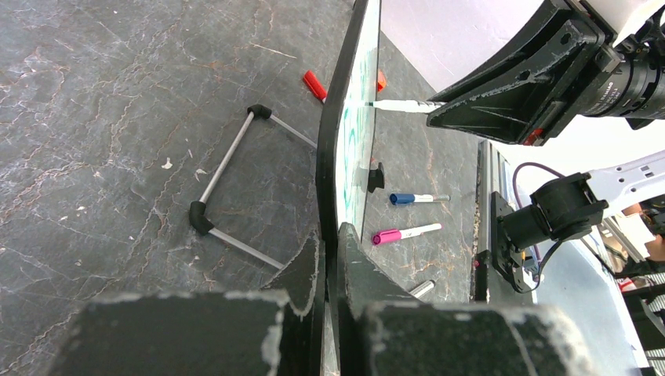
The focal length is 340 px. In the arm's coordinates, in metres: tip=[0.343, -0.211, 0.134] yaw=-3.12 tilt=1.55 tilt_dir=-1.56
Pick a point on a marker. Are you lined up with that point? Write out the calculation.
Marker: pixel (389, 235)
Where the gripper would land if it went straight down: (227, 310)
Gap right in the image ~ 0.159 m
Gap up in the image ~ 0.112 m
Image right, in the arm's axes = (cos(yaw), sin(yaw)) = (cos(-3.12), sin(-3.12)) = (-1.000, -0.022)
Image up, in the arm's axes = (-sin(yaw), cos(yaw)) = (0.022, -1.000)
Move = gap right * image right + gap up * image up = 0.159 * (-1.000, -0.022) + 0.112 * (0.022, -1.000) = (-0.157, -0.115) m
Goal = tip + move = (0.343, -0.211) + (-0.157, -0.115) = (0.186, -0.326) m
Length of the move = sqrt((-0.157)**2 + (-0.115)**2) = 0.195 m
Lined up (within 0.02 m)? 0.195 >= 0.02, so no
